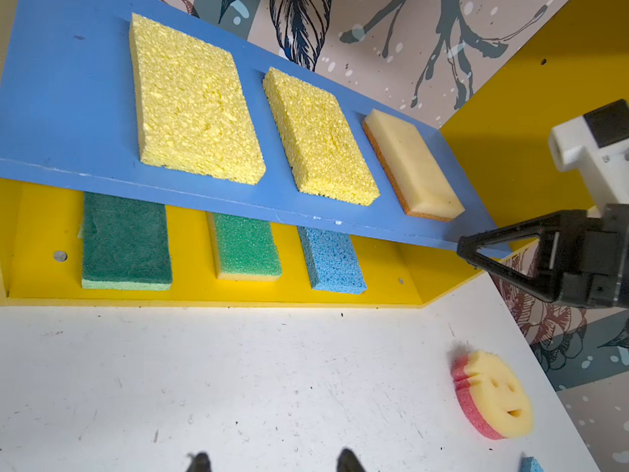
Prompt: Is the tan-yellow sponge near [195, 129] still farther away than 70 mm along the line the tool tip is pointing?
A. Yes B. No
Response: A

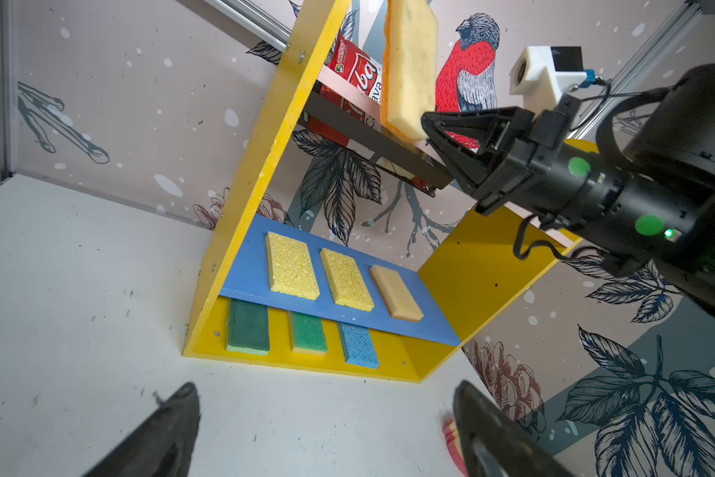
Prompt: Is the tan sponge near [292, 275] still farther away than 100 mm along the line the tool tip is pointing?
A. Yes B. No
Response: A

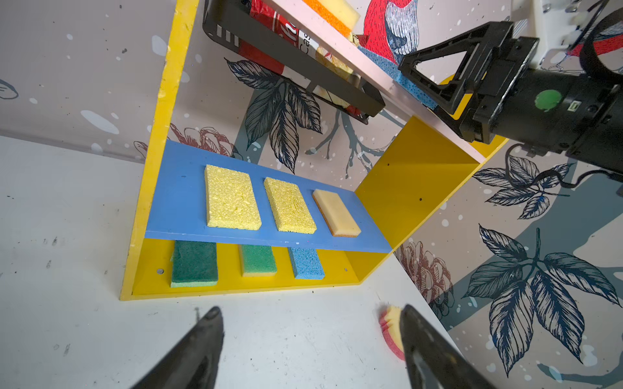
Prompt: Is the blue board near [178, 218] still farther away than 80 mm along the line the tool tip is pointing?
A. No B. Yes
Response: B

